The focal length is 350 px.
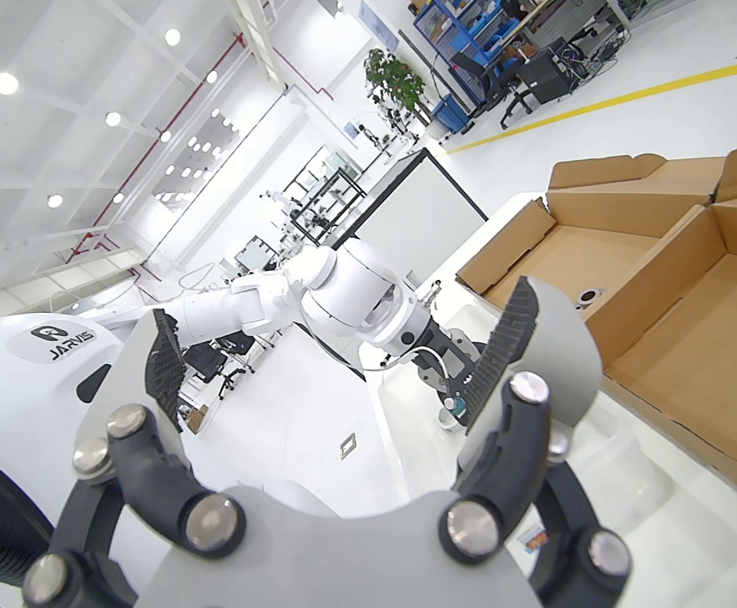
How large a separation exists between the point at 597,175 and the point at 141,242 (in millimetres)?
6755

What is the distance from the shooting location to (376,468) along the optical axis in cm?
174.5

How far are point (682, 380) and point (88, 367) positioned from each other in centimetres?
62.0

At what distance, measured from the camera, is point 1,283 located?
172.97 inches

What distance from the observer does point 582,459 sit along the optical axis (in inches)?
13.76

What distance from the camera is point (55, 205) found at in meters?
4.313

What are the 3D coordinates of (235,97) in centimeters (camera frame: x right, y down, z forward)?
(-226.6, -343.7, 546.1)

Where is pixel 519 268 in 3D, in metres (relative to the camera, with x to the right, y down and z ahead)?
(0.279, -0.066, 0.659)

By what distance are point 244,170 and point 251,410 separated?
12.932ft

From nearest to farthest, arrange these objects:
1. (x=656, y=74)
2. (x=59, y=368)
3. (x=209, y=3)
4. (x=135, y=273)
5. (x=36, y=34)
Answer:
(x=59, y=368) → (x=656, y=74) → (x=36, y=34) → (x=209, y=3) → (x=135, y=273)

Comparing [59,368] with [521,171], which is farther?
[521,171]

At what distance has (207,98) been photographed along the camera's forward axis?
531.8 centimetres

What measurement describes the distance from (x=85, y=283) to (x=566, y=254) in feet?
21.906

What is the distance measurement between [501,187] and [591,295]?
2.617 m

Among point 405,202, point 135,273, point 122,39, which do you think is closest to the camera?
point 405,202

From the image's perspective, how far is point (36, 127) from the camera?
129.17 inches

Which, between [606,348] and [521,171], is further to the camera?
[521,171]

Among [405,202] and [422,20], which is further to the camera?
[422,20]

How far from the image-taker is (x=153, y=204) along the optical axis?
219.90 inches

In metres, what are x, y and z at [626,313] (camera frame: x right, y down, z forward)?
(0.280, 0.011, 0.381)

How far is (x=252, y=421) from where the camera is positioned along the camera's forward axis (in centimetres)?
357.3

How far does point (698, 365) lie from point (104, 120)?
5.755 m

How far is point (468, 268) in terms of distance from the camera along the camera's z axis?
667 mm
